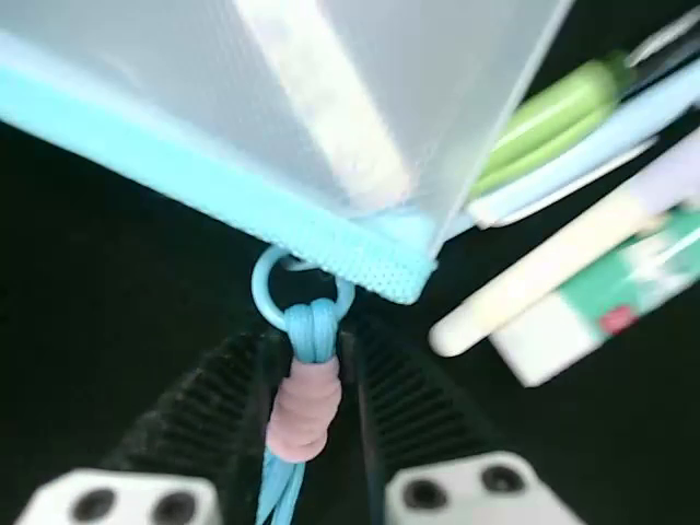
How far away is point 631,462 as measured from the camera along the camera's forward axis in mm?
163

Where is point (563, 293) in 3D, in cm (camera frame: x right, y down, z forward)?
(6.1, 1.1, 13.9)

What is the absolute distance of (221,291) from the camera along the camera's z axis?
0.141 meters

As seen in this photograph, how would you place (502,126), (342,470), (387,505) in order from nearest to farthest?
(387,505), (502,126), (342,470)

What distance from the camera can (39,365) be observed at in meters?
0.148

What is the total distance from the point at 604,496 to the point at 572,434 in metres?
0.029

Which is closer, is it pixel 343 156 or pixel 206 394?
pixel 206 394

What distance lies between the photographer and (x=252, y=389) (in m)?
0.100

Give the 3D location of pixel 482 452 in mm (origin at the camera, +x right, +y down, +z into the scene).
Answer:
(23, 33, 83)

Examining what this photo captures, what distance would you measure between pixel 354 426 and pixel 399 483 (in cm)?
8.4

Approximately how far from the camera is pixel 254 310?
144 mm

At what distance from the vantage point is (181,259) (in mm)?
138

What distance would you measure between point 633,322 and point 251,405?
4.54 inches

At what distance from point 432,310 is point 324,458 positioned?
6.1 cm

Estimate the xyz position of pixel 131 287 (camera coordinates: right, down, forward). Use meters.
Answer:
(-0.060, 0.009, 0.140)

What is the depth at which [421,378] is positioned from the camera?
101mm

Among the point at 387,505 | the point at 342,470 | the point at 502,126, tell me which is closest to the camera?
the point at 387,505

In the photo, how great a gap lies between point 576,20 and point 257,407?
11.5 centimetres

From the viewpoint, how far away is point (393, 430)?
0.292ft

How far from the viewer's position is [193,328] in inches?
5.70

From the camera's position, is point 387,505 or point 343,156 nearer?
point 387,505

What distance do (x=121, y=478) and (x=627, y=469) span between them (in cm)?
15.9

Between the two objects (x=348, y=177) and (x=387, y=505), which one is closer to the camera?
(x=387, y=505)
